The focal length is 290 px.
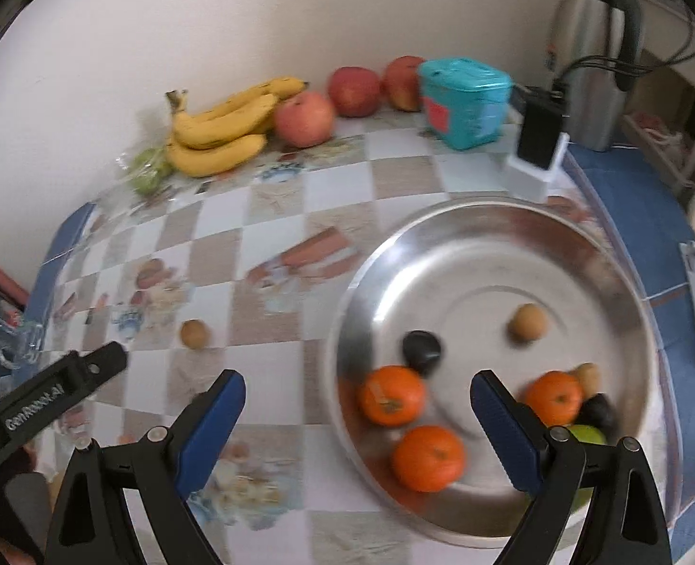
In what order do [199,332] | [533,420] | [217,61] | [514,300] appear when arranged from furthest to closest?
[217,61]
[199,332]
[514,300]
[533,420]

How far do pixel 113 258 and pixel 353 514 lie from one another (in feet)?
1.41

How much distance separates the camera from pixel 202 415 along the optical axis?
7.6cm

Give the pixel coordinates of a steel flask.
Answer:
[591, 50]

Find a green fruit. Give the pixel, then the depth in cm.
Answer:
(588,434), 10.8 cm

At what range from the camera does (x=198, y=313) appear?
0.24 meters

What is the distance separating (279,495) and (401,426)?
98 mm

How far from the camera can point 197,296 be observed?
0.25 meters

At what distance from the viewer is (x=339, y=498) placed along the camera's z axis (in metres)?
0.15

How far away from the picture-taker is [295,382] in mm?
196

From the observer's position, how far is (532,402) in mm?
138

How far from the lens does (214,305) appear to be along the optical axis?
9.57 inches

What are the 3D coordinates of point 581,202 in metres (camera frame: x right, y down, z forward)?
(0.236, -0.084, 0.218)

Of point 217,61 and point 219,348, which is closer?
point 219,348

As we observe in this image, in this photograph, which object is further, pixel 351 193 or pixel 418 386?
pixel 351 193

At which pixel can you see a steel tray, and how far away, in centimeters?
[500,222], 20.1 centimeters

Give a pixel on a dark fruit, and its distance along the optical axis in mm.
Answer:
[422, 352], 168 mm

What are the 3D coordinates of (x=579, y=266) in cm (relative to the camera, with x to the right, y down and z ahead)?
(18.0, -1.4, 17.5)

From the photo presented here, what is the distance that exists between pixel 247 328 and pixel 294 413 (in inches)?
3.11

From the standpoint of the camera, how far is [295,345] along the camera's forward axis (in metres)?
0.21

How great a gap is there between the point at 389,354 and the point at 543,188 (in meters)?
0.20

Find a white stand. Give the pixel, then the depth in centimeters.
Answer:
(528, 178), 21.7 centimeters

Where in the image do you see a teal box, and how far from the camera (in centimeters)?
(465, 103), 22.5 centimeters
